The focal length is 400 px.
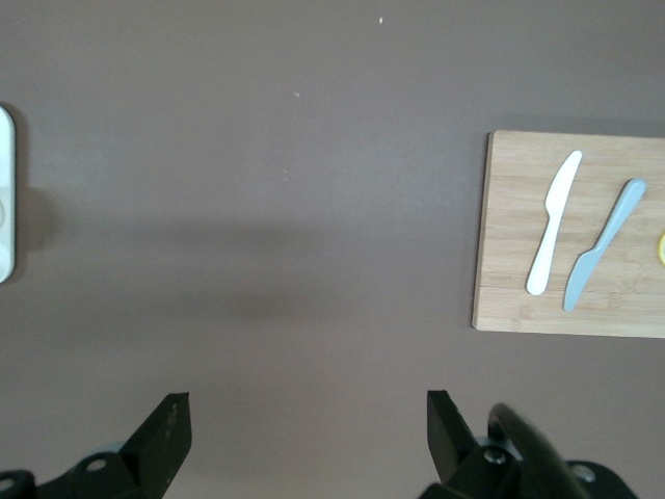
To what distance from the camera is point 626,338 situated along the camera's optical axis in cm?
50.7

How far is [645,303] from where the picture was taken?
491 millimetres

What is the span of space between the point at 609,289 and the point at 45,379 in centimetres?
71.3

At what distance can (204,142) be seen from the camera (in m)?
0.47

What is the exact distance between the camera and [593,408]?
20.41 inches

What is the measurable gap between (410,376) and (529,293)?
0.18m

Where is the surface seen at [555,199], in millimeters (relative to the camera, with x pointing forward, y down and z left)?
(472, -62, -260)

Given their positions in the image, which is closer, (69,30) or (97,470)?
(97,470)

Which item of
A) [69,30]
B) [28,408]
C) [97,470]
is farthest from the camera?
[28,408]

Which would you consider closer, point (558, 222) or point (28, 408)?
point (558, 222)

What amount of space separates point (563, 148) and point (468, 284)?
19.4 centimetres

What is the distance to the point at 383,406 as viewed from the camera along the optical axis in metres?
0.52

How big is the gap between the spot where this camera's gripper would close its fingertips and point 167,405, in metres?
0.05

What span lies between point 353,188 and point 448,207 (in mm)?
116

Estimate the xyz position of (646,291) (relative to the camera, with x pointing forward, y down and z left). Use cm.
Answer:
(48.9, 5.0, -38.3)

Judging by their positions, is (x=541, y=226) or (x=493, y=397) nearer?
(x=541, y=226)

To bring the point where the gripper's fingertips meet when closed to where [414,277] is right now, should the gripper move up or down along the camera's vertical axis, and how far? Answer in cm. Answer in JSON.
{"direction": "up", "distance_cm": 2.8}

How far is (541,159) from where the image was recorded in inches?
18.41

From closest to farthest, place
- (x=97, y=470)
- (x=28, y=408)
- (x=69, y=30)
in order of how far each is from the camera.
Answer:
(x=97, y=470), (x=69, y=30), (x=28, y=408)

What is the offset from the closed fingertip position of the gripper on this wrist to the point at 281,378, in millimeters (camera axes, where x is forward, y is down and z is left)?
(345, 102, 57)

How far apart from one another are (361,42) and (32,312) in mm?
516

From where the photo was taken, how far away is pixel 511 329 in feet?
1.61

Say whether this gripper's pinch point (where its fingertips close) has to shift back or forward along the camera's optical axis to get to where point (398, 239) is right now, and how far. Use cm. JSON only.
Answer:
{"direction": "forward", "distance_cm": 32.5}

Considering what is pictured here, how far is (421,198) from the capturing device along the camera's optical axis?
484mm

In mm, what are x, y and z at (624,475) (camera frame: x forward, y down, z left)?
(530, 298, -385)

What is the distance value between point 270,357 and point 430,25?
1.441 feet

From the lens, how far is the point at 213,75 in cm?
46.3
